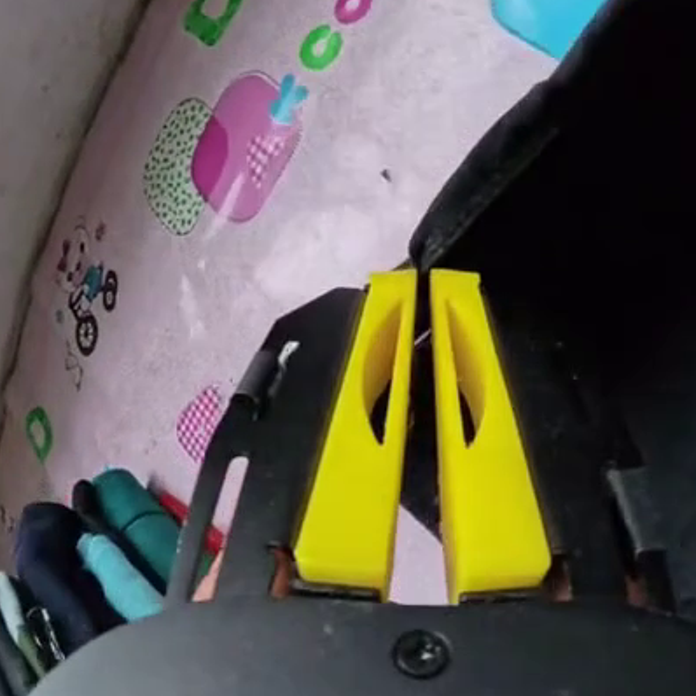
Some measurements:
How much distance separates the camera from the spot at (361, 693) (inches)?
approximately 1.9 in

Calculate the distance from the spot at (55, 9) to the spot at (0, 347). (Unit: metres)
approximately 0.657 m

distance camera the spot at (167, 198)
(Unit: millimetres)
approximately 625 mm

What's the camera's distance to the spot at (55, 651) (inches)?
approximately 15.4 in

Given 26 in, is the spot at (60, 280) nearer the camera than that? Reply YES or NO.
NO

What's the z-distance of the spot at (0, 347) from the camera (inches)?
approximately 35.2 in

